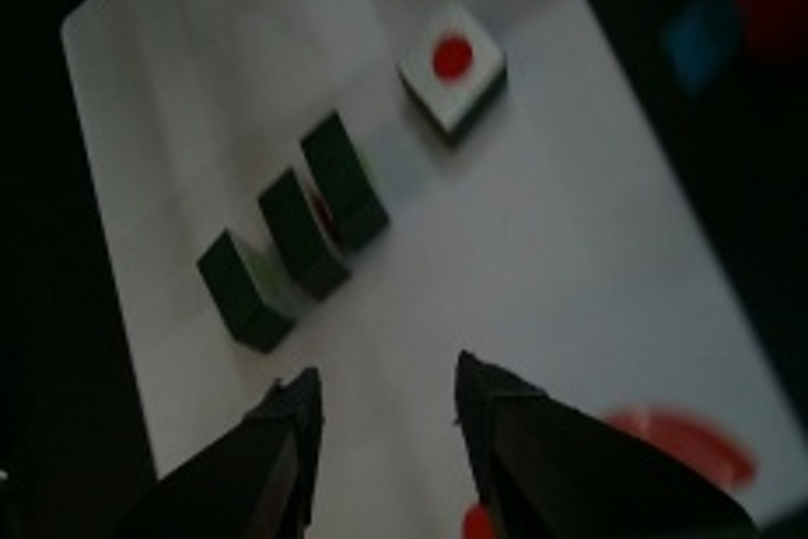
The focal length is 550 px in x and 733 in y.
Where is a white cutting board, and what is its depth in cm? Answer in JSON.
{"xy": [561, 246], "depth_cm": 24.6}
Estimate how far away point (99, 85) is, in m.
0.343
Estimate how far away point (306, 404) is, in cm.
12.3
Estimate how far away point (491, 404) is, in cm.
11.7
